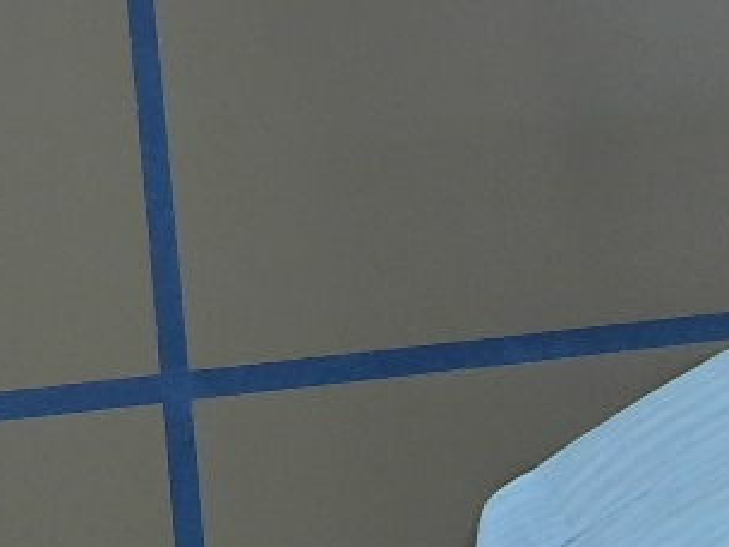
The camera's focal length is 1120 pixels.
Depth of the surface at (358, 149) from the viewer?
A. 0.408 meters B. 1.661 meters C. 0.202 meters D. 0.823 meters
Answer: A.
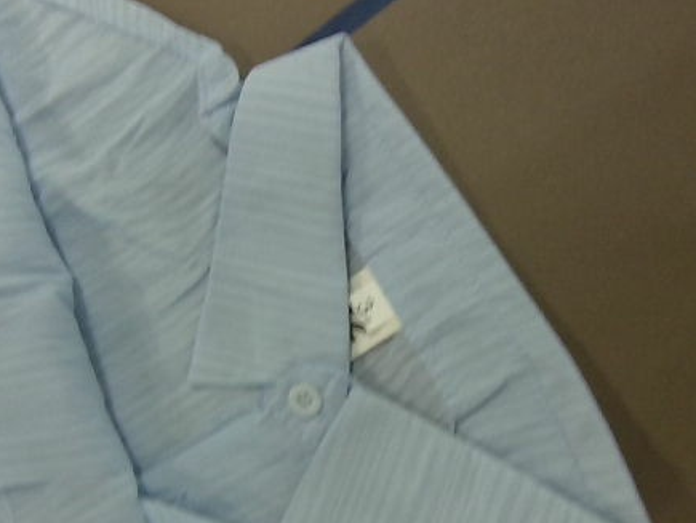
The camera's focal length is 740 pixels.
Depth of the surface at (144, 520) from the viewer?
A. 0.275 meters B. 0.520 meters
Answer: A.
